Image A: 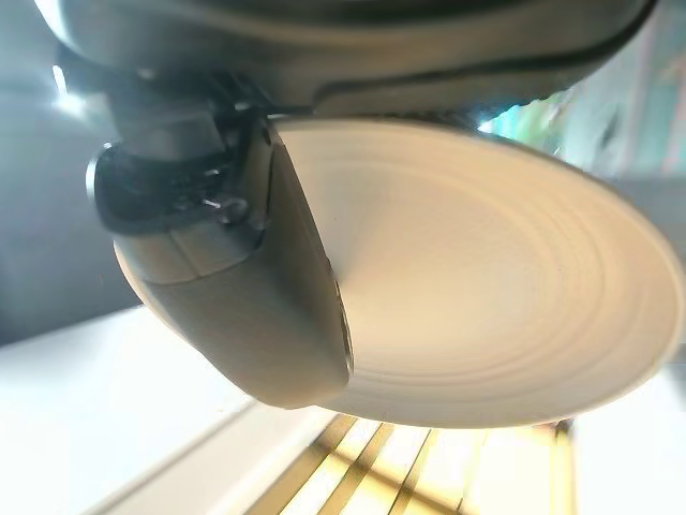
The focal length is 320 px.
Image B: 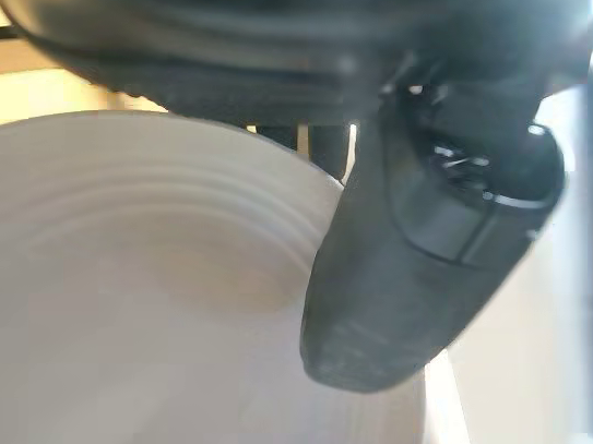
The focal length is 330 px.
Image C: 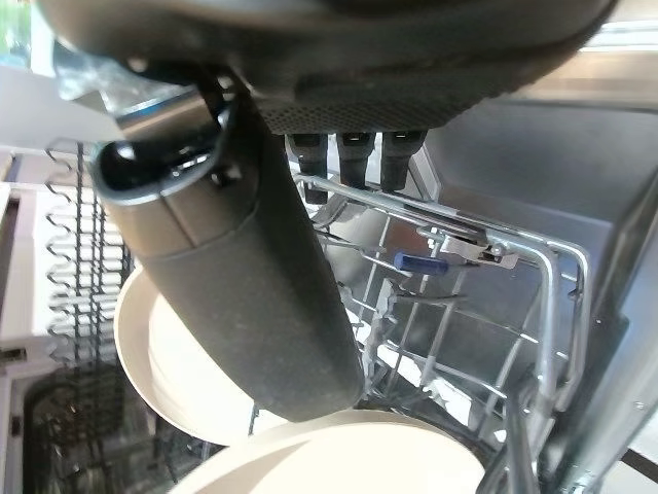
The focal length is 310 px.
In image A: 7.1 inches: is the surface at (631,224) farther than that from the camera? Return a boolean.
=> False
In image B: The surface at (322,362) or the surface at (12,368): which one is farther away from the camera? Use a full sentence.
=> Comparing the surface at (12,368) and the surface at (322,362), the more distant object is the surface at (12,368).
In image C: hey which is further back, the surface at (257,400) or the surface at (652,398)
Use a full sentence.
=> Between the surface at (257,400) and the surface at (652,398), the more distant from the lens is the surface at (652,398).
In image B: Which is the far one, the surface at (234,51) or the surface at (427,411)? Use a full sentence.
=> Comparing how far the surface at (234,51) and the surface at (427,411) are from the camera, the farther is the surface at (427,411).
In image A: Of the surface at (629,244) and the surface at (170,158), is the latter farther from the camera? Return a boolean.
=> False
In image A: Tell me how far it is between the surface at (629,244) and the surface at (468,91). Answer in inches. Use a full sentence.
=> The straight-line distance between the surface at (629,244) and the surface at (468,91) is 2.6 inches.
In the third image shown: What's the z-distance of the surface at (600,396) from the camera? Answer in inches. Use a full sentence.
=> Seen from the camera, the surface at (600,396) lies at a depth of 8.9 inches.
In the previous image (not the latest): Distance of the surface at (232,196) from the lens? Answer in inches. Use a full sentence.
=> The estimated depth of the surface at (232,196) from the camera is 4.2 inches.
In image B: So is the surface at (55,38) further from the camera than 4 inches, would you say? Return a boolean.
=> False
